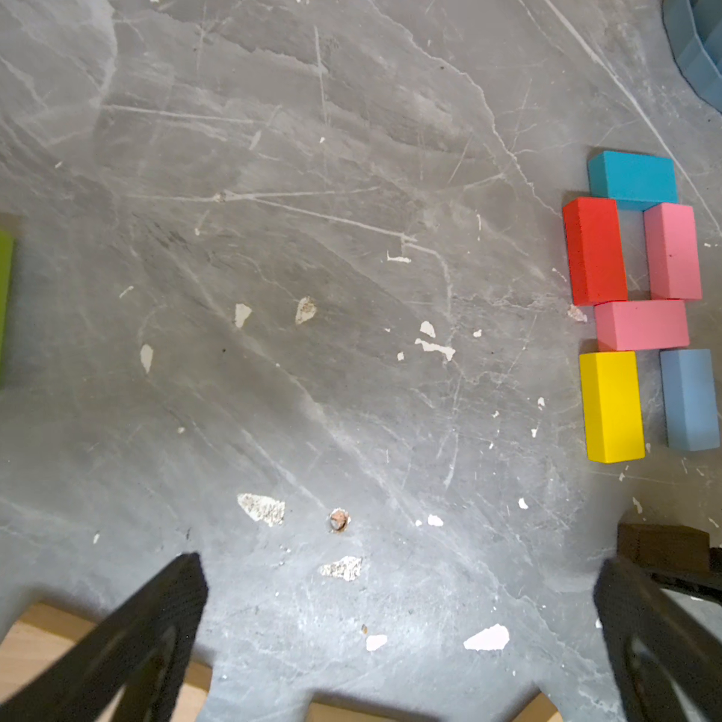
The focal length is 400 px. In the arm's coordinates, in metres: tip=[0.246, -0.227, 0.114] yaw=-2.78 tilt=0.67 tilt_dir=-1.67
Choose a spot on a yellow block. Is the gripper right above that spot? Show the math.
Yellow block: at (613, 407)
Spot straight below the gripper: (320, 487)
Gap right in the image ≈ 0.169 m
Gap up in the image ≈ 0.035 m
Image right, in the arm's axes = (cos(yaw), sin(yaw)) = (cos(-2.78), sin(-2.78)) = (-0.935, -0.354)
Image up, in the arm's axes = (-sin(yaw), cos(yaw)) = (0.354, -0.935)
Move = gap right * image right + gap up * image up = 0.169 * (-0.935, -0.354) + 0.035 * (0.354, -0.935) = (-0.146, -0.093) m
Goal = tip + move = (0.246, -0.227) + (-0.146, -0.093) = (0.100, -0.320) m
Distance to move = sqrt((-0.146)^2 + (-0.093)^2) = 0.173 m
Lined up (within 0.02 m)? 0.173 >= 0.02, so no
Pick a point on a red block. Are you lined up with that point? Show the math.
Red block: at (592, 249)
Spot straight below the gripper: (320, 487)
Gap right in the image ≈ 0.160 m
Gap up in the image ≈ 0.124 m
Image right, in the arm's axes = (cos(yaw), sin(yaw)) = (cos(-2.78), sin(-2.78)) = (-0.935, -0.354)
Image up, in the arm's axes = (-sin(yaw), cos(yaw)) = (0.354, -0.935)
Move = gap right * image right + gap up * image up = 0.160 * (-0.935, -0.354) + 0.124 * (0.354, -0.935) = (-0.106, -0.173) m
Goal = tip + move = (0.246, -0.227) + (-0.106, -0.173) = (0.140, -0.400) m
Distance to move = sqrt((-0.106)^2 + (-0.173)^2) = 0.203 m
Lined up (within 0.02 m)? 0.203 >= 0.02, so no
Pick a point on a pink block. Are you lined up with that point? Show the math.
Pink block: at (672, 249)
Spot straight below the gripper: (320, 487)
Gap right in the image ≈ 0.226 m
Gap up in the image ≈ 0.132 m
Image right, in the arm's axes = (cos(yaw), sin(yaw)) = (cos(-2.78), sin(-2.78)) = (-0.935, -0.354)
Image up, in the arm's axes = (-sin(yaw), cos(yaw)) = (0.354, -0.935)
Move = gap right * image right + gap up * image up = 0.226 * (-0.935, -0.354) + 0.132 * (0.354, -0.935) = (-0.165, -0.203) m
Goal = tip + move = (0.246, -0.227) + (-0.165, -0.203) = (0.081, -0.430) m
Distance to move = sqrt((-0.165)^2 + (-0.203)^2) = 0.262 m
Lined up (within 0.02 m)? 0.262 >= 0.02, so no
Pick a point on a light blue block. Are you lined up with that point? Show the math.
Light blue block: at (691, 401)
Spot straight below the gripper: (320, 487)
Gap right in the image ≈ 0.235 m
Gap up in the image ≈ 0.038 m
Image right, in the arm's axes = (cos(yaw), sin(yaw)) = (cos(-2.78), sin(-2.78)) = (-0.935, -0.354)
Image up, in the arm's axes = (-sin(yaw), cos(yaw)) = (0.354, -0.935)
Move = gap right * image right + gap up * image up = 0.235 * (-0.935, -0.354) + 0.038 * (0.354, -0.935) = (-0.206, -0.119) m
Goal = tip + move = (0.246, -0.227) + (-0.206, -0.119) = (0.040, -0.346) m
Distance to move = sqrt((-0.206)^2 + (-0.119)^2) = 0.238 m
Lined up (within 0.02 m)? 0.238 >= 0.02, so no
